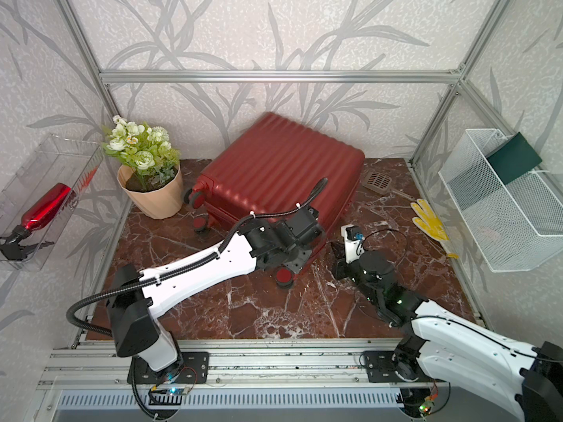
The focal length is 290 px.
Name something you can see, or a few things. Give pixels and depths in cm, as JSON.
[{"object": "brown slotted litter scoop", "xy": [378, 182], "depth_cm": 112.8}, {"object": "white flowers green plant", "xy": [154, 160], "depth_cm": 87.1}, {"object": "beige flower pot", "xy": [157, 193], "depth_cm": 91.2}]
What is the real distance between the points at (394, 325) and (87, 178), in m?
0.801
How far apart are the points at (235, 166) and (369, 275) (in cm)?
47.9
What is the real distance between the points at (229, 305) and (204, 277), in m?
0.456
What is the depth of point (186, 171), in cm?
120.4
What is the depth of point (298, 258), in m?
0.665
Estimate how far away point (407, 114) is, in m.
1.109
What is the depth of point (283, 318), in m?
0.832
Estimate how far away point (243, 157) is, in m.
0.906
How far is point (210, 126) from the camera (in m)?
1.150
